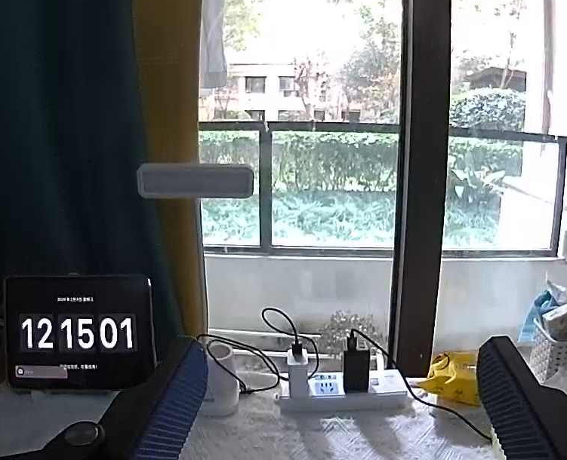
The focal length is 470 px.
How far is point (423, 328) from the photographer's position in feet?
2.52

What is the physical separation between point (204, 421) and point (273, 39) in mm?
863

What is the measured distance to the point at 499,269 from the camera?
209.6cm

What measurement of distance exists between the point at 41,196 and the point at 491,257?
205.2 cm

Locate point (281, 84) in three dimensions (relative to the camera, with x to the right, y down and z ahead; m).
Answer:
(-0.010, -0.356, 1.106)

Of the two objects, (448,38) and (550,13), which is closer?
(448,38)

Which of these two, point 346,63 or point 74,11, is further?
point 346,63

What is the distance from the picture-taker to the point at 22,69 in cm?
60.7

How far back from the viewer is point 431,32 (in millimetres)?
657

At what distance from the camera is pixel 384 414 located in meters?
0.61

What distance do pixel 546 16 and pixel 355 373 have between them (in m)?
1.93

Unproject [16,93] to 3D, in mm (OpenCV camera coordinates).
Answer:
(-420, -205, 615)

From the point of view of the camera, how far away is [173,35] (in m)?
0.58

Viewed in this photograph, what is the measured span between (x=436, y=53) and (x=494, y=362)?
2.200ft

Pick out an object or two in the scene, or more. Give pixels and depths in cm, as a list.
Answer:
- clock display (78, 333): 64.9 cm

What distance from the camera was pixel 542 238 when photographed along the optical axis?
211.2 cm

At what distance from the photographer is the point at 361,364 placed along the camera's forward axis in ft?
2.06

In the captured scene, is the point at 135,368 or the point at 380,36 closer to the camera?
the point at 135,368
